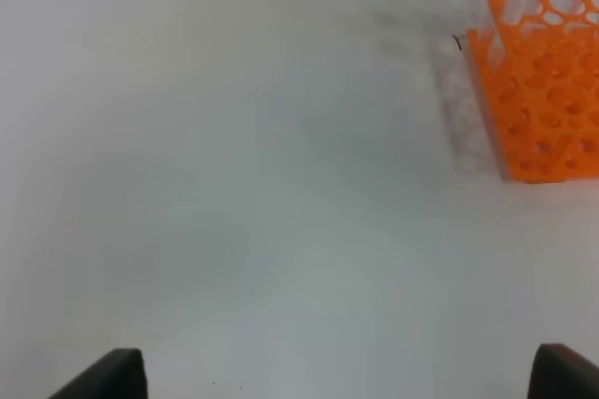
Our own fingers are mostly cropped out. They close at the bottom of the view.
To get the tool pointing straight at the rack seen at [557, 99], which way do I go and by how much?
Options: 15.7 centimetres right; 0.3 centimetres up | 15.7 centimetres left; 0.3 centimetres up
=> 15.7 centimetres right; 0.3 centimetres up
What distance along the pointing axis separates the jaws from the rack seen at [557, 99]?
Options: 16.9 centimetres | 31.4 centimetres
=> 31.4 centimetres
